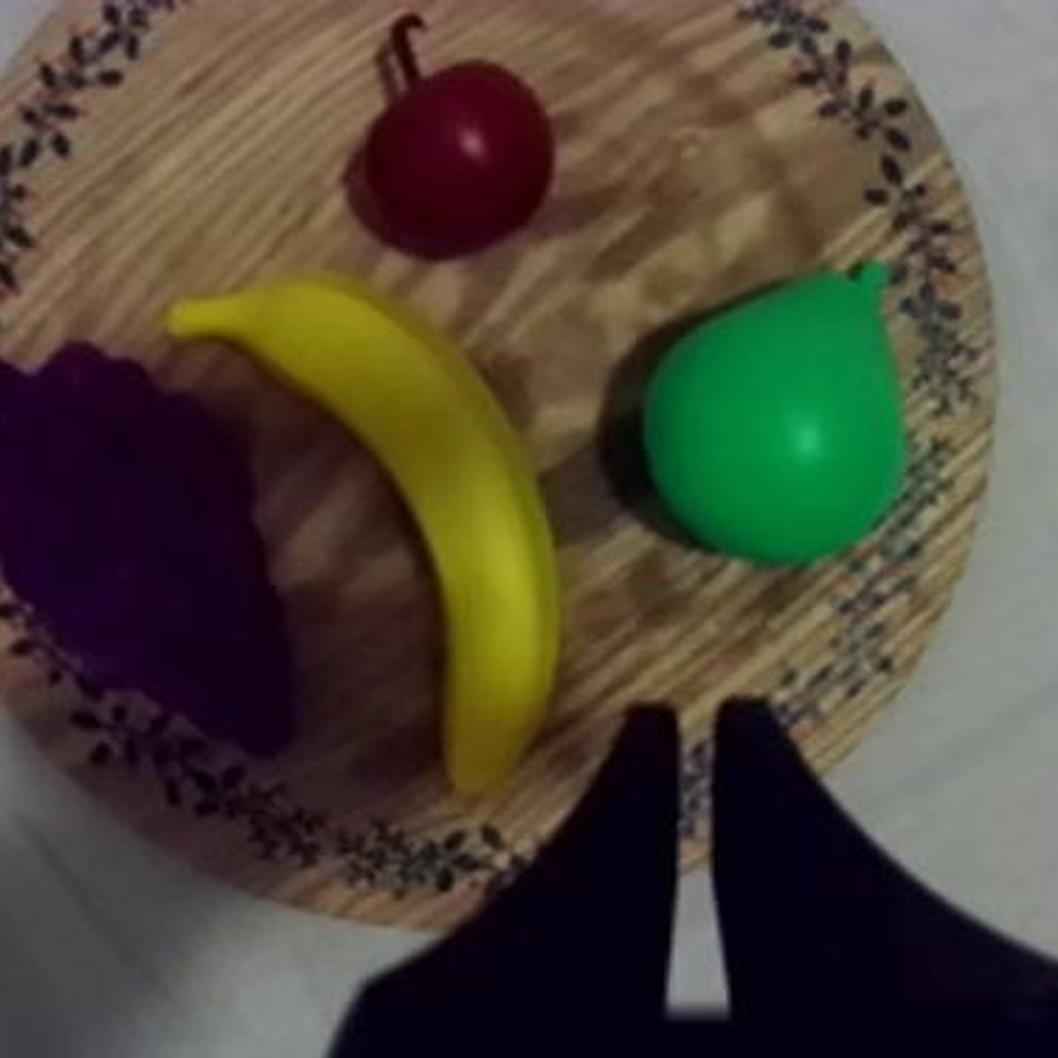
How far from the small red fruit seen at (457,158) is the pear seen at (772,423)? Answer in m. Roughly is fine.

0.10 metres

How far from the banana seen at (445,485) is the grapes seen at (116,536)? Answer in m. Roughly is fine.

0.08 metres

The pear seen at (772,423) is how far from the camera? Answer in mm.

260 millimetres

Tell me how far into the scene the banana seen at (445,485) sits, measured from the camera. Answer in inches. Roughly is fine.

10 inches

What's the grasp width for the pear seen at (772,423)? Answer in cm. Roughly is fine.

7 centimetres

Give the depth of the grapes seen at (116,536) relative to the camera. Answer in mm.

232 millimetres

